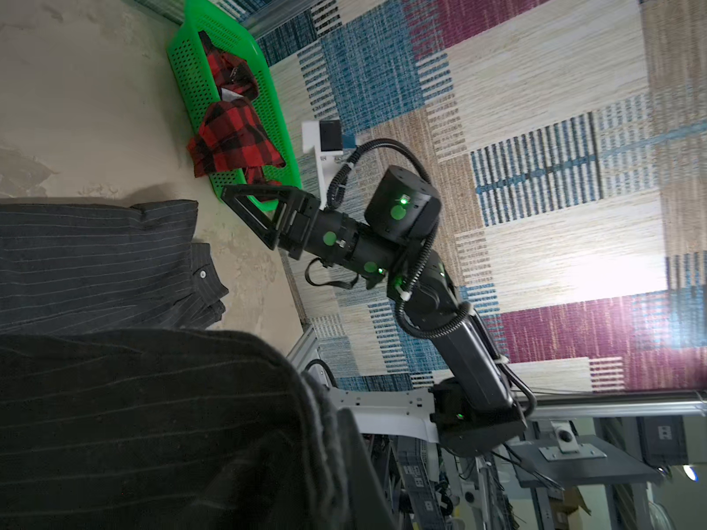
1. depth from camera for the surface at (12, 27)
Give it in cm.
31 cm
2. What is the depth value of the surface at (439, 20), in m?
0.60 m
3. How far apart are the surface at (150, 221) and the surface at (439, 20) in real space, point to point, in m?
0.65 m
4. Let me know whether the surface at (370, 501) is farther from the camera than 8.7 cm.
no
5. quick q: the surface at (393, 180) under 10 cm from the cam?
no
